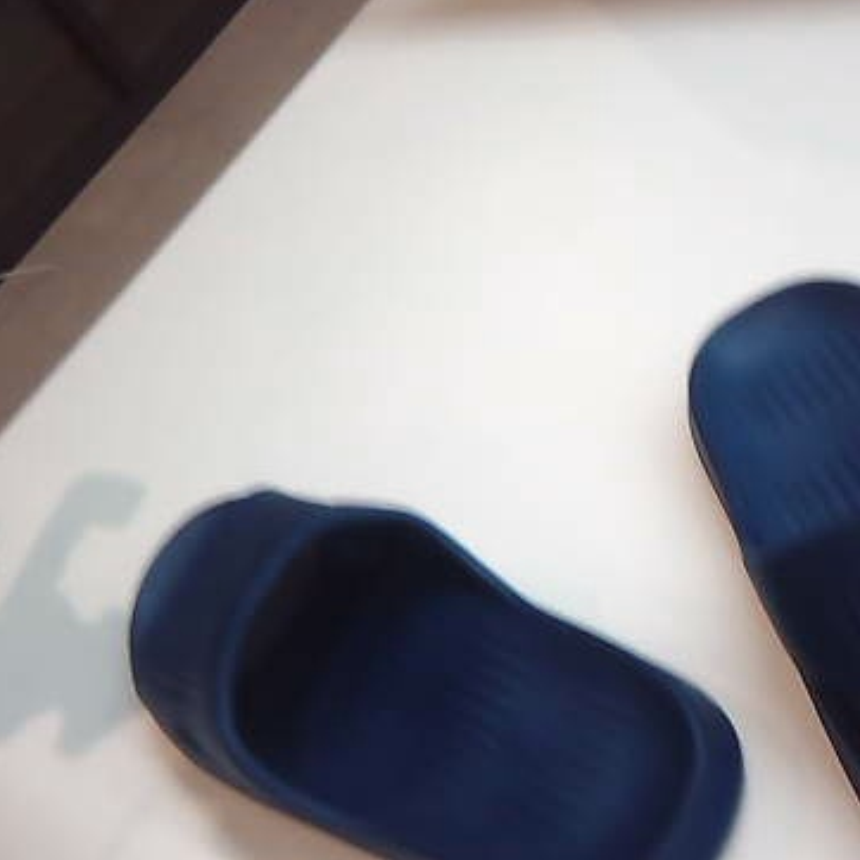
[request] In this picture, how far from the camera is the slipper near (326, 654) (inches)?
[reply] About 16.0 in
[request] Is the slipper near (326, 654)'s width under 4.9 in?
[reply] Yes
